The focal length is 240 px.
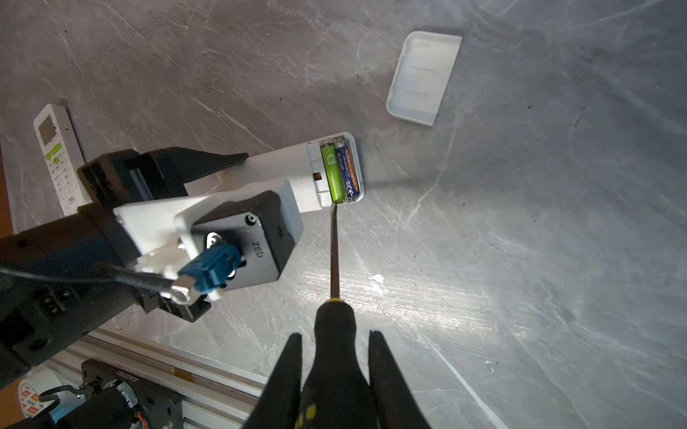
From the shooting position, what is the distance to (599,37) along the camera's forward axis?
14.6 centimetres

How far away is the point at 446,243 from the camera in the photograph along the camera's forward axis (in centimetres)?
18.7

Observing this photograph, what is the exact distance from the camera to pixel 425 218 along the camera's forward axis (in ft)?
0.625

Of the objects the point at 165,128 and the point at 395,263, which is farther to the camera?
the point at 165,128

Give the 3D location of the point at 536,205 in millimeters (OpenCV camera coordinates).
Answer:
(138, -2, 165)

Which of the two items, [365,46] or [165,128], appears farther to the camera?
[165,128]

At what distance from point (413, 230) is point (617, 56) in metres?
0.156

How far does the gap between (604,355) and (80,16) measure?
0.611m

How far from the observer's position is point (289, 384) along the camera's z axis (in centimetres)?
6.3

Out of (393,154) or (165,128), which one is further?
(165,128)

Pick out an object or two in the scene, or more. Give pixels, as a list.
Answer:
- black-handled screwdriver (333, 253)

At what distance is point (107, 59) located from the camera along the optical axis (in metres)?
0.294

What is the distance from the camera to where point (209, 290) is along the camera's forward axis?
0.269 ft

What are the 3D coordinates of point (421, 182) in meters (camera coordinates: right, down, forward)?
(0.067, -0.018, 0.189)

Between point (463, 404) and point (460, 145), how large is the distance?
19.4 cm

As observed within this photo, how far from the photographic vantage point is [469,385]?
0.630 feet

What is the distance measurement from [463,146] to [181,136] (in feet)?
0.922

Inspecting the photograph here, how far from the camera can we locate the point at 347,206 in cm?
21.1
